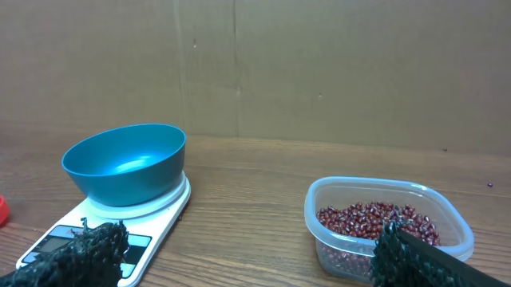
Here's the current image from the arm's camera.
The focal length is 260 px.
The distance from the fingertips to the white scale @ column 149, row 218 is 0.298 m.
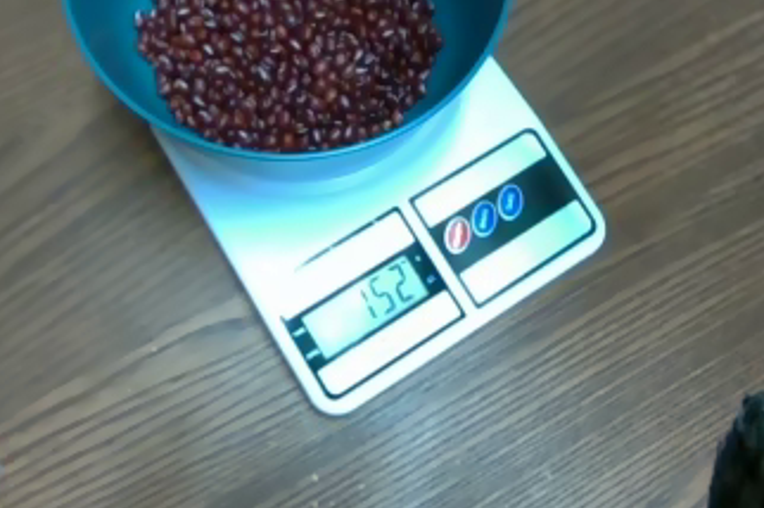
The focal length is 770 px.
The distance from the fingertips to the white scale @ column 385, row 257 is 0.238 m.
